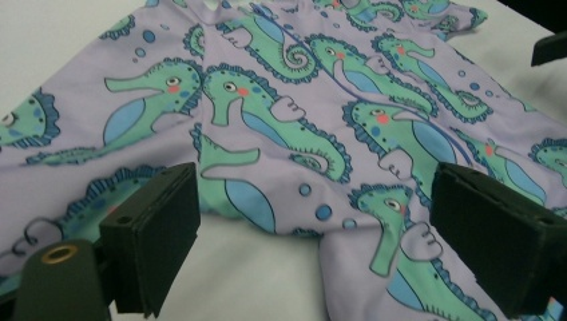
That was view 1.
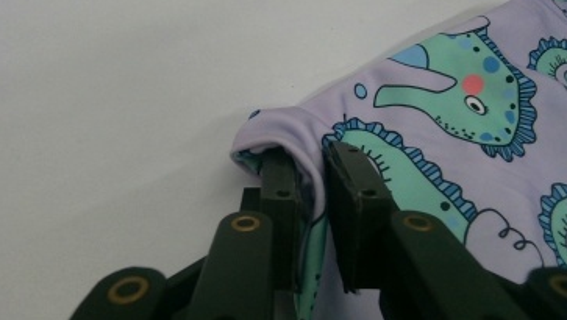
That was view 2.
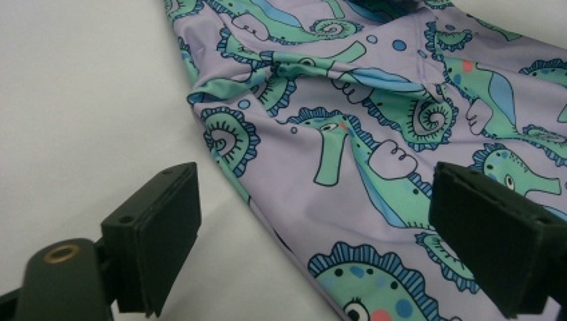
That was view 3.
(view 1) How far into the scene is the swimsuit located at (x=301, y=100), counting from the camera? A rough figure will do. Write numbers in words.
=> twenty-one centimetres
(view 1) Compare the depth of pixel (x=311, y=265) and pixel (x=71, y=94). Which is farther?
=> pixel (x=71, y=94)
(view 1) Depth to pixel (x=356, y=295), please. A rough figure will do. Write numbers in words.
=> fourteen centimetres
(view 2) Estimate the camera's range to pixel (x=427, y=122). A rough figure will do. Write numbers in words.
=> eleven centimetres
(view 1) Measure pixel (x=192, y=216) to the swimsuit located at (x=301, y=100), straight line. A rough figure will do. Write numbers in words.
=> fourteen centimetres
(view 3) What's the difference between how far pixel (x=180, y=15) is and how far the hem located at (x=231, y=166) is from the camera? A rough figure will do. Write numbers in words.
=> four centimetres
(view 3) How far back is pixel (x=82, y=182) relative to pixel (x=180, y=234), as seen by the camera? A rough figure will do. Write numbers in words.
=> four centimetres
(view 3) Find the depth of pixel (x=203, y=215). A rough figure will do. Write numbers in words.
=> twelve centimetres
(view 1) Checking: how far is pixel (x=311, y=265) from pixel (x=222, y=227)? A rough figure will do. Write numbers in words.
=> five centimetres
